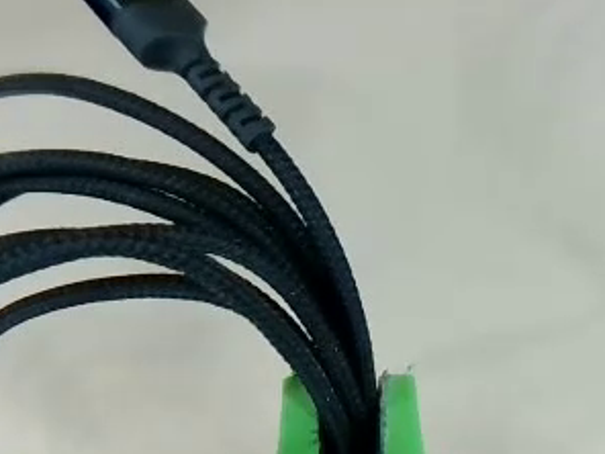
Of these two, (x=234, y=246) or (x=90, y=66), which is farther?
(x=90, y=66)

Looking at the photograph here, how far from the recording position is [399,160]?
0.309 m

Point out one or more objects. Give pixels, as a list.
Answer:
- coiled black cable (52,262)

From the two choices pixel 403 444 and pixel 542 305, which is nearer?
pixel 403 444

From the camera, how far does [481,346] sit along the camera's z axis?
33.1 cm

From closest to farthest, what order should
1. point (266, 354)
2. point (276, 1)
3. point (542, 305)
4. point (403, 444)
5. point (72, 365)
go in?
1. point (403, 444)
2. point (276, 1)
3. point (542, 305)
4. point (266, 354)
5. point (72, 365)

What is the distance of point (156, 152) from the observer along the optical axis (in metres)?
0.329

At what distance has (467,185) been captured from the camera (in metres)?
0.307

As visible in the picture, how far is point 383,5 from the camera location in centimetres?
28.8

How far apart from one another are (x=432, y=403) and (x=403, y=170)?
0.116 meters

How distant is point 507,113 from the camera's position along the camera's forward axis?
0.963 ft

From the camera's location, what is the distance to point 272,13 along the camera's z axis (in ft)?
0.978

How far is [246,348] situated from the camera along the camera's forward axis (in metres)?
0.355

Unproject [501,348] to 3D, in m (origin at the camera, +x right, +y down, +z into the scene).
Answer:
(0.091, 0.056, 0.329)

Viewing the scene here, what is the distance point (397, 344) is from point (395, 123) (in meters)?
0.103

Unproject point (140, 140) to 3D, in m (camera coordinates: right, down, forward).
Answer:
(-0.073, -0.039, 0.328)

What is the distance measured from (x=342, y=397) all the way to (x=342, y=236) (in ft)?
0.644

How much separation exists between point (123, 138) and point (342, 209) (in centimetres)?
10.4
